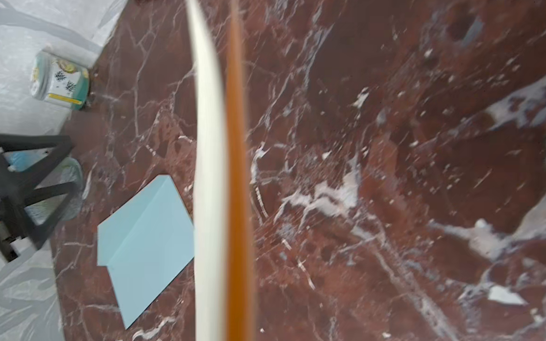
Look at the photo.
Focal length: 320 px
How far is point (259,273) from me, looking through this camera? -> about 32.8 centimetres
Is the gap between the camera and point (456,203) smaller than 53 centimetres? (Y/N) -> Y
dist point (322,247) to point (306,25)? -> about 19.7 centimetres
